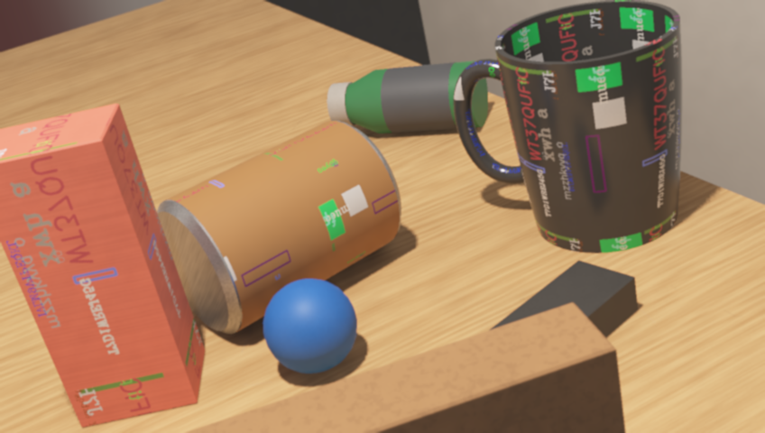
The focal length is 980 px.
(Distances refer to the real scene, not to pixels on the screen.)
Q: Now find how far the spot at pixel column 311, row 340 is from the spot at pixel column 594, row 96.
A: 168 millimetres
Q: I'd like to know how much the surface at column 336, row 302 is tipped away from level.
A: 50°
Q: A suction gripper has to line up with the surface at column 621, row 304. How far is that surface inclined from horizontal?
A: 90°
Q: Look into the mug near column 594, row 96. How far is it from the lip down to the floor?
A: 99 millimetres
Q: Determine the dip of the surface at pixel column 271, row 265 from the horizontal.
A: 87°
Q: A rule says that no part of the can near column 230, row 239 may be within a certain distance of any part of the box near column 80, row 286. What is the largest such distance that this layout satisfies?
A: 10 millimetres
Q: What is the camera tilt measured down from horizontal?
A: 27°
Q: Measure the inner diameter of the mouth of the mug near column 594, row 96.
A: 83 millimetres
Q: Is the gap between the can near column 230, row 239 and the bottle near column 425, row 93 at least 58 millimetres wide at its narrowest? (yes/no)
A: yes
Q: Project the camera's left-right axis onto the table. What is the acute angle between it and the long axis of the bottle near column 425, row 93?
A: 18°
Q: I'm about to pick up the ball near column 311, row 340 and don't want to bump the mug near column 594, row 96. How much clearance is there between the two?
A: 114 millimetres
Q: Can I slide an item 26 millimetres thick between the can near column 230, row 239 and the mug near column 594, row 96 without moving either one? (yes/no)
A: yes
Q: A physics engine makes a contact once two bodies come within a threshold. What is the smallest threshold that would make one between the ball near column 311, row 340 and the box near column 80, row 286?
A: 37 millimetres
